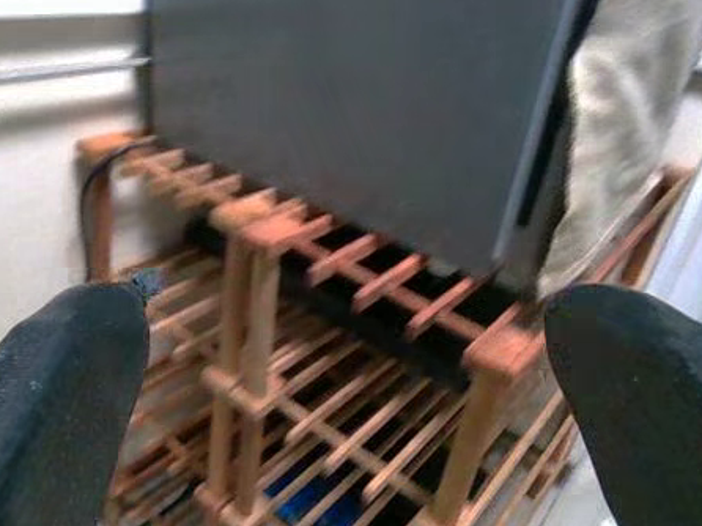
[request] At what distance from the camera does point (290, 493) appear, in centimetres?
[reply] 70.4 cm
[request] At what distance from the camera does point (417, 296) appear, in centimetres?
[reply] 52.6 cm
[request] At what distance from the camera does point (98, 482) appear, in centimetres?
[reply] 8.1 cm
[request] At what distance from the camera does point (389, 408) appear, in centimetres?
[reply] 63.0 cm
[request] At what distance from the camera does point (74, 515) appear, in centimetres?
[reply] 7.4 cm
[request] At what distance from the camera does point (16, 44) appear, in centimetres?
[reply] 54.7 cm
